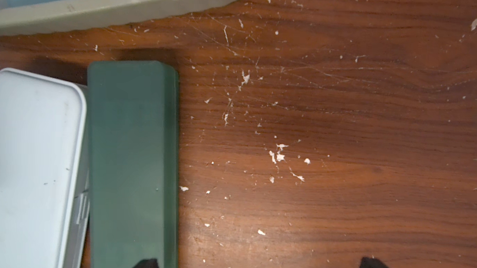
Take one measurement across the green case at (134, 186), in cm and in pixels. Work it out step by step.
Actual span ≈ 7.6 cm
Opposite edges: (89, 186), (178, 186)
Span in pixels = 178 - 89 = 89 px
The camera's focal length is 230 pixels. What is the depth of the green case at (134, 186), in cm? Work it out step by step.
Distance from the camera = focal length × actual span / span in pixels = 230 × 7.6 / 89 = 19.6 cm
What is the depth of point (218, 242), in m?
0.215
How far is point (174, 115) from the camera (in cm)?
19.8
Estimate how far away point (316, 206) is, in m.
0.205
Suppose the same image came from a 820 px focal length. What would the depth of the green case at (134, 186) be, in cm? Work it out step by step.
Distance from the camera = focal length × actual span / span in pixels = 820 × 7.6 / 89 = 70.0 cm
